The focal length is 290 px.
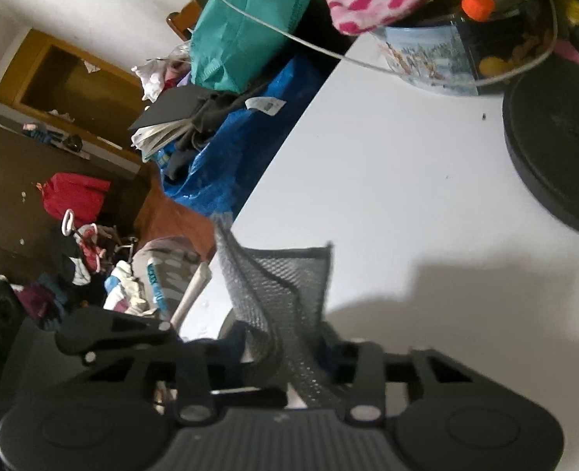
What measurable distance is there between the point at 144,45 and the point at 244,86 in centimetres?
148.4

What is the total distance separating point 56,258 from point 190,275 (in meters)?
1.979

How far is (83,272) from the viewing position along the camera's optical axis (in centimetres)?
209.3

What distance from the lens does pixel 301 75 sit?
43.5 cm

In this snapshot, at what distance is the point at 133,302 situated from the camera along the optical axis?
3.185 ft

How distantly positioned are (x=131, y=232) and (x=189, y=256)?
1.806m

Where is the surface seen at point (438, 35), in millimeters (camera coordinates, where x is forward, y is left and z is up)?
(170, -119, 163)

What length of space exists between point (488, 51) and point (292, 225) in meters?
0.264

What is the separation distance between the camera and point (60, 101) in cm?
210.2

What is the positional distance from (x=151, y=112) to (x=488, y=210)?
58.9cm

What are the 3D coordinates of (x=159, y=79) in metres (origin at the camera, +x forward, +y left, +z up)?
(0.729, 0.386, 0.481)

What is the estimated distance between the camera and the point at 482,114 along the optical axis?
0.676 feet

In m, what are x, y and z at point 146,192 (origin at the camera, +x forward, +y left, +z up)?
(2.812, 1.505, 0.482)

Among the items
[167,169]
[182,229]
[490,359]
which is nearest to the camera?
[490,359]

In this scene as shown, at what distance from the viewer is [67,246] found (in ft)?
6.834

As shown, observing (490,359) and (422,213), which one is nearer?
(490,359)

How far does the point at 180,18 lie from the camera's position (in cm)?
73.1

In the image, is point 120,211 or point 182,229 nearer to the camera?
point 182,229

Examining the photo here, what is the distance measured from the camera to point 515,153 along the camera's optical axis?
0.530ft

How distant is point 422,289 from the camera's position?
0.203m

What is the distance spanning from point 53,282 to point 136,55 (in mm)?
2088

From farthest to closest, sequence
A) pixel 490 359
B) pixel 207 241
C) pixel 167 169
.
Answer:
pixel 207 241, pixel 167 169, pixel 490 359

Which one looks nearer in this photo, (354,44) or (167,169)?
(354,44)
